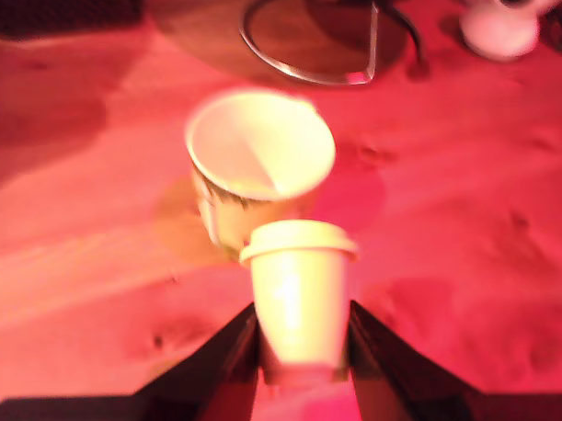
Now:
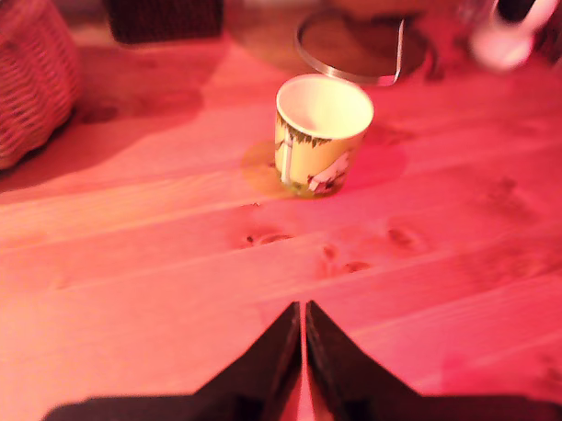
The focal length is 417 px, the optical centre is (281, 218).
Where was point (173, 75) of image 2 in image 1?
[68, 80]
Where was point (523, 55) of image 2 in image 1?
[529, 40]
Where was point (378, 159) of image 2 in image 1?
[348, 194]
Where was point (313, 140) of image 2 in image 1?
[243, 201]
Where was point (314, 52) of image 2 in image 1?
[263, 44]
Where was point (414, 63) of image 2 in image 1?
[392, 52]
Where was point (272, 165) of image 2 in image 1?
[198, 215]
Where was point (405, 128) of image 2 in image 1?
[382, 145]
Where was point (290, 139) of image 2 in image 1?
[210, 196]
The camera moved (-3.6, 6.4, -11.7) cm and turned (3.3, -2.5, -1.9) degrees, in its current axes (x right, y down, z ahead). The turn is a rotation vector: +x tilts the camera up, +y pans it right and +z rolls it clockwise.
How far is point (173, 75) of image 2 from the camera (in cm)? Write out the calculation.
Match in image 1: (68, 80)
Lens distortion: small
With the camera's turn undone = (68, 80) rotated by (-3.3, 2.5, 1.9) degrees = (98, 102)
Parallax in x = 98 − 173 = -75 px
Pixels from centre = 98 − 281 = -183 px
Depth = (focal length × move right − pixels from centre × move ahead) ÷ parallax = (417 × (-3.6) − (-183) × (-11.7)) ÷ (-75) = (-1501.2 − 2141.1) ÷ (-75) = -3642.3 ÷ (-75) = 48.6 cm
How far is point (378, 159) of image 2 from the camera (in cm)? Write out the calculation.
Match in image 1: (348, 194)
Lens distortion: small
With the camera's turn undone = (348, 194) rotated by (-3.3, 2.5, 1.9) degrees = (367, 220)
Parallax in y = 220 − 159 = 61 px
Pixels from centre = 220 − 218 = 2 px
Depth = (focal length × move down − pixels from centre × move ahead) ÷ parallax = (417 × 6.4 − 2 × (-11.7)) ÷ 61 = (2668.8 − (-23.4)) ÷ 61 = 2692.2 ÷ 61 = 44.1 cm
